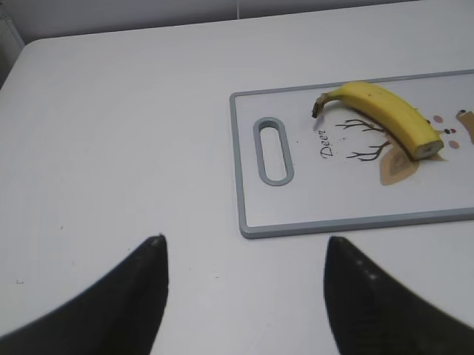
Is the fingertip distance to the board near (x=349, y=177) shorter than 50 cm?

yes

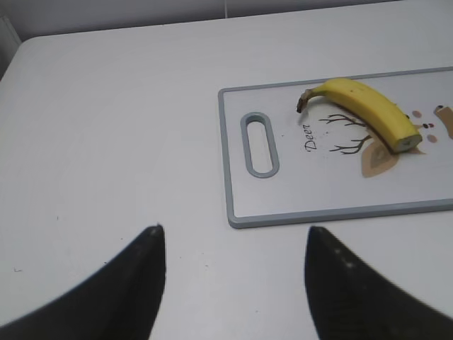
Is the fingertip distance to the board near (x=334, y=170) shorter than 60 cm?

yes

